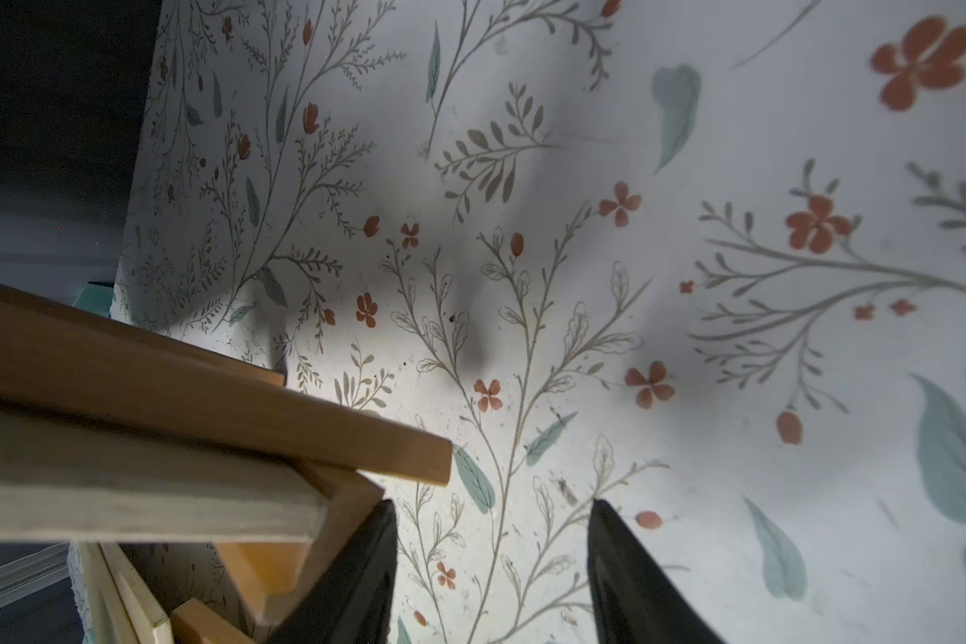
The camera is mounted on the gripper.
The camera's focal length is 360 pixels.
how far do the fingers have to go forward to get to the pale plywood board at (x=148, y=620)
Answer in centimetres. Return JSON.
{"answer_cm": 5.9}
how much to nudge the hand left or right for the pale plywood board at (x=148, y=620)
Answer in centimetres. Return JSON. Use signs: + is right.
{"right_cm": -22.1}
